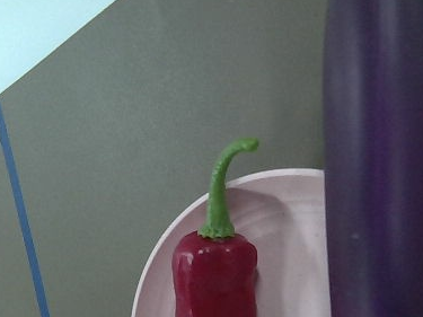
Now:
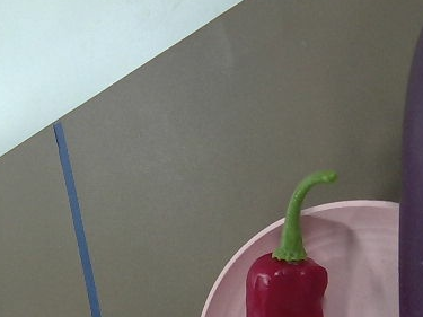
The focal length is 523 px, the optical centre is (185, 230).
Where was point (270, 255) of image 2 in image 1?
[196, 233]
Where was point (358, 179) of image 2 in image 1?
[290, 147]
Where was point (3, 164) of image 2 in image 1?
out of view
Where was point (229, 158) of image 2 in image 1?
[162, 130]
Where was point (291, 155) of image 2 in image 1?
[223, 124]
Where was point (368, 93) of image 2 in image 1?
[298, 51]
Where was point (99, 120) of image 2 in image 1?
[35, 96]
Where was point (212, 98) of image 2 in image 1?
[143, 67]
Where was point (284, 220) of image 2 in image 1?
[209, 194]
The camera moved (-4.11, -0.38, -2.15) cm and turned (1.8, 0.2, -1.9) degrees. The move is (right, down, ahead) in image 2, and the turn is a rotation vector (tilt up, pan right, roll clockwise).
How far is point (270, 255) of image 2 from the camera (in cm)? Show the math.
Match in image 1: (196, 233)
Lens distortion: small
Without the rotation = (196, 233) rotated by (-1.8, -0.2, 1.9) degrees = (194, 250)
Disparity in x = 194 - 270 = -76 px
Pixels from centre = 194 - 185 = 9 px
Depth = (focal length · move right - pixels from centre · move ahead) / disparity = (523 · (-4.11) - 9 · (-2.15)) / (-76) = (-2149.53 - (-19.35)) / (-76) = -2130.18 / (-76) = 28.0 cm
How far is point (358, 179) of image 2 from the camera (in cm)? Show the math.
Match in image 1: (290, 147)
Lens distortion: small
Without the rotation = (290, 147) rotated by (-1.8, -0.2, 1.9) degrees = (290, 167)
Disparity in x = 290 - 358 = -68 px
Pixels from centre = 290 - 185 = 105 px
Depth = (focal length · move right - pixels from centre · move ahead) / disparity = (523 · (-4.11) - 105 · (-2.15)) / (-68) = (-2149.53 - (-225.75)) / (-68) = -1923.78 / (-68) = 28.3 cm
